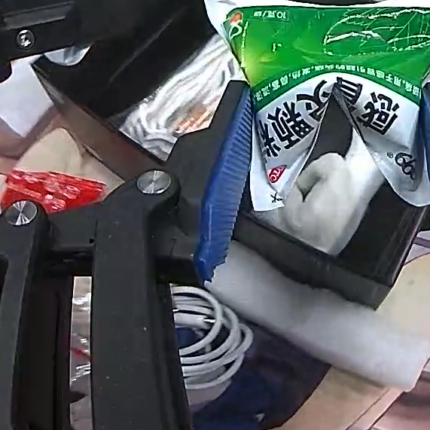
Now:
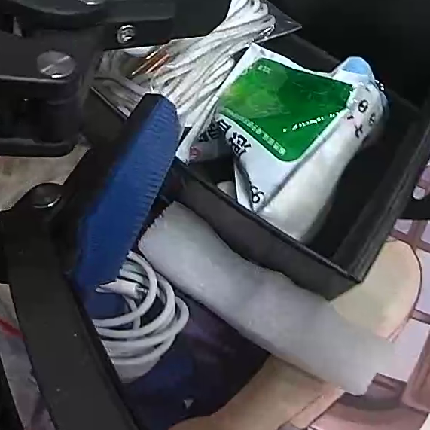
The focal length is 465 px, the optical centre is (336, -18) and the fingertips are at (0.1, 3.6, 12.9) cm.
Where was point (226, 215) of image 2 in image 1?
[271, 242]
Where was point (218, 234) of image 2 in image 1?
[270, 262]
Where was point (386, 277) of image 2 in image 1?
[428, 284]
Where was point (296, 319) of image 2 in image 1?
[345, 328]
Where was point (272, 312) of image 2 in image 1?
[324, 325]
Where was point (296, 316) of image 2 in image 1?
[346, 325]
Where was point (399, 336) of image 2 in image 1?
out of view
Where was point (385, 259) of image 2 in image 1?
[424, 267]
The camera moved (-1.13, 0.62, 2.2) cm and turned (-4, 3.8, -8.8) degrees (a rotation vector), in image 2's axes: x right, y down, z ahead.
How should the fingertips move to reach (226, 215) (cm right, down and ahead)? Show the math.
Match in image 1: (271, 242)
Lens distortion: too large to triangulate
Depth ≈ 12.2 cm
Right of the camera ≈ -3.3 cm
Down from the camera ≈ 6.9 cm
Offset = (right, down, depth) - fingertips = (-3.3, 6.9, 12.2) - (0.1, 3.6, 12.9) = (-3.4, 3.3, -0.7) cm
Would the fingertips close on that exact spot? no
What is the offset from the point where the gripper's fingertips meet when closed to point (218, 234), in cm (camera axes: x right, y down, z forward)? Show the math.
Match in image 1: (270, 262)
Lens distortion: too large to triangulate
Depth ≈ 14.3 cm
Right of the camera ≈ -4.2 cm
Down from the camera ≈ 8.9 cm
Offset = (right, down, depth) - fingertips = (-4.2, 8.9, 14.3) - (0.1, 3.6, 12.9) = (-4.3, 5.3, 1.4) cm
Would the fingertips close on that exact spot? no
